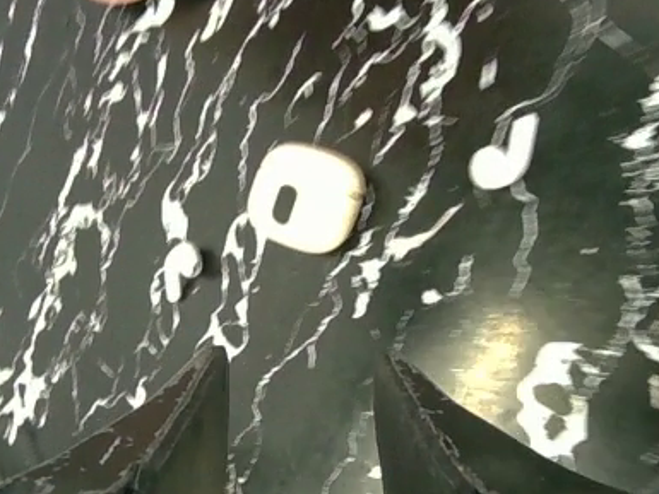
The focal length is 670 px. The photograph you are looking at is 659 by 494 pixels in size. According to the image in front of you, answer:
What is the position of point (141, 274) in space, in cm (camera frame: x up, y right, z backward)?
(-1.5, -10.6, -37.2)

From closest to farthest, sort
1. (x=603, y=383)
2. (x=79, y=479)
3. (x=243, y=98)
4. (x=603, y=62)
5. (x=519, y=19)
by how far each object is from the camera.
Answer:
1. (x=79, y=479)
2. (x=603, y=383)
3. (x=603, y=62)
4. (x=519, y=19)
5. (x=243, y=98)

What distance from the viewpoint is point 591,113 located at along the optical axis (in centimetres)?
25.8

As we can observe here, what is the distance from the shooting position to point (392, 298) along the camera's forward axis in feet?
0.944

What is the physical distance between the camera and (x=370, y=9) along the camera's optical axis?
0.321 meters

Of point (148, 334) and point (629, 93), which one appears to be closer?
point (629, 93)

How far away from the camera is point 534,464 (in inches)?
3.27

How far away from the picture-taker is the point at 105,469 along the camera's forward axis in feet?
0.264

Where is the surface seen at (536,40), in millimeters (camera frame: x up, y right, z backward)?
(83, 83, -275)

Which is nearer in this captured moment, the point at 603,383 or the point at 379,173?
the point at 603,383

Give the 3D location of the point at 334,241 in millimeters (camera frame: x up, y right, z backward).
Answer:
(2, 2, -293)

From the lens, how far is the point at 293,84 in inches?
13.30

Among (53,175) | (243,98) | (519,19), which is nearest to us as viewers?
(519,19)

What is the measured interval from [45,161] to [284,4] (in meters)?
0.199

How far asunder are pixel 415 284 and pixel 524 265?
0.046 m

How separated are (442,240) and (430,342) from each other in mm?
43

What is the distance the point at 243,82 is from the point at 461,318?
17.4cm

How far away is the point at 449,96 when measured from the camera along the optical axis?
29.1 centimetres

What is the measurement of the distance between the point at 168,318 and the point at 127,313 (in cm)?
3.3

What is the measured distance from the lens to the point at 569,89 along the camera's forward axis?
0.867 feet

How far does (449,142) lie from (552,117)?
1.67 inches

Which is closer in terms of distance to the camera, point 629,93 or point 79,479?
point 79,479

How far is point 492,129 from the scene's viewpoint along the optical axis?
0.278 meters
